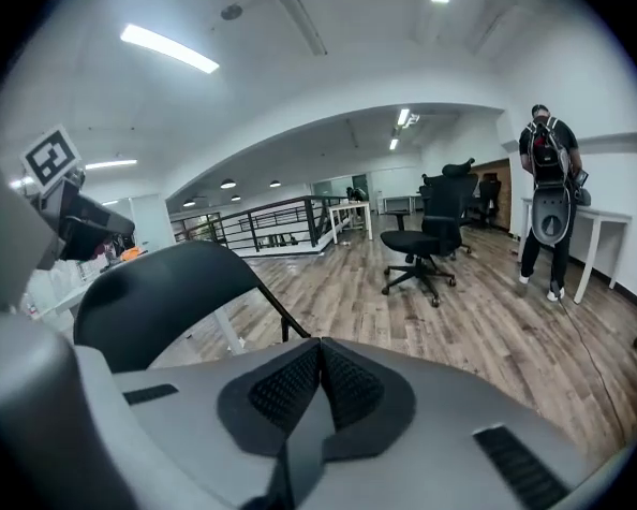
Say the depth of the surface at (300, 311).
1298mm

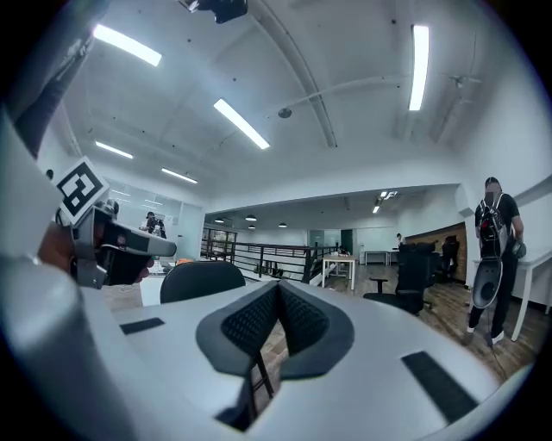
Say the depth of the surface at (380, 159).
2307mm

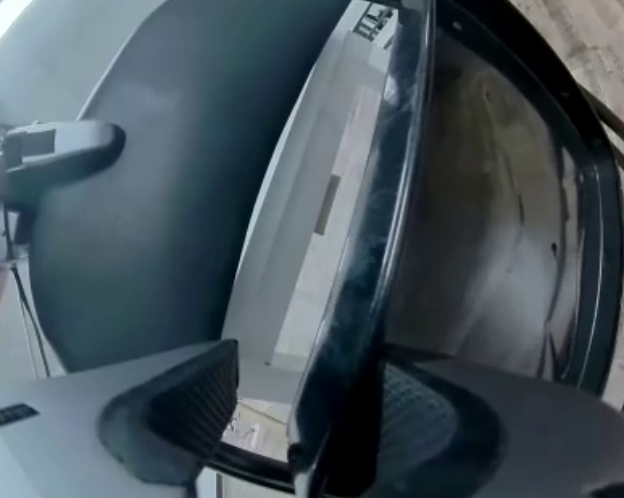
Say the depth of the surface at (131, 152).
146mm

